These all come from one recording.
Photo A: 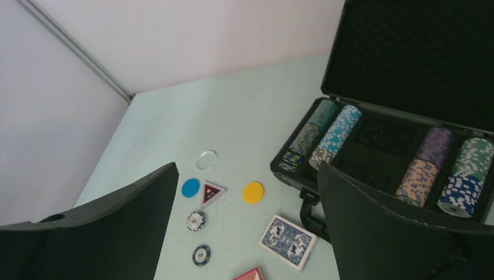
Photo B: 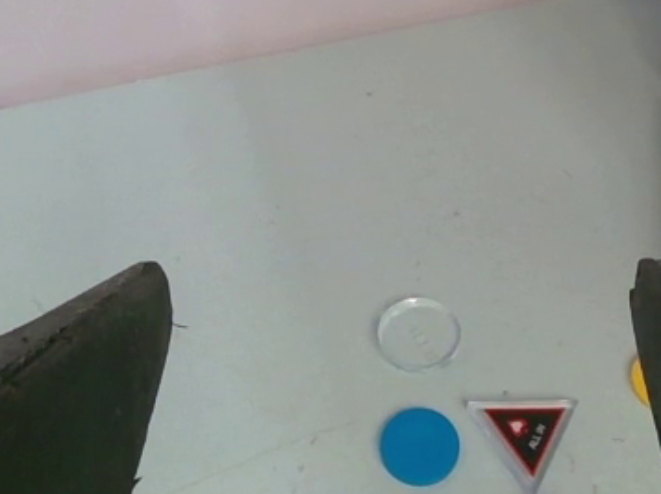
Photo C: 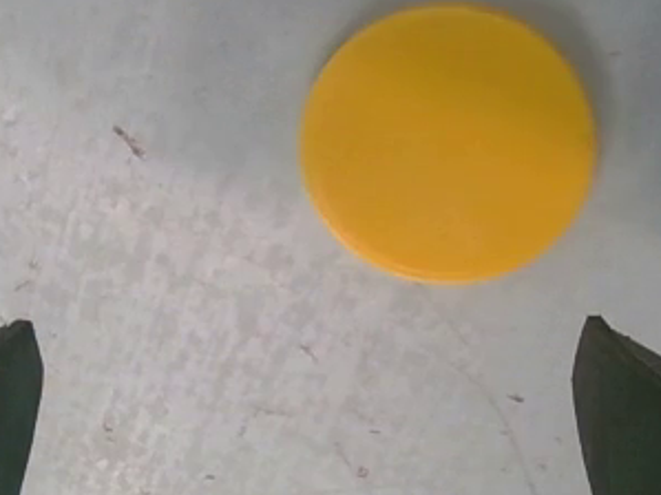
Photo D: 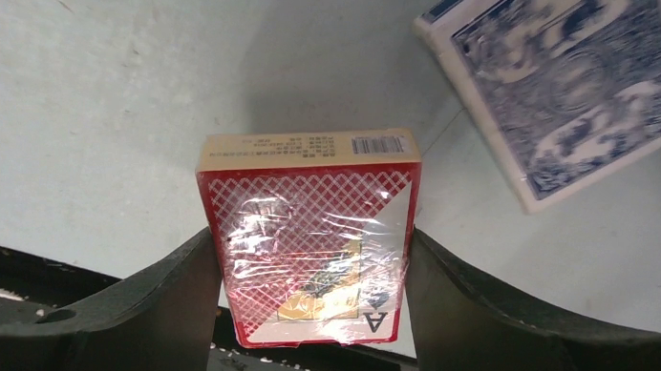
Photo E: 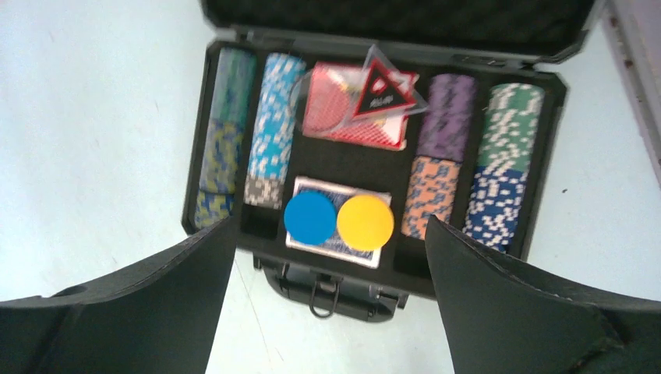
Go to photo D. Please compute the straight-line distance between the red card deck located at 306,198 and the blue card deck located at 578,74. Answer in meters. That's roughly 0.095 meters.
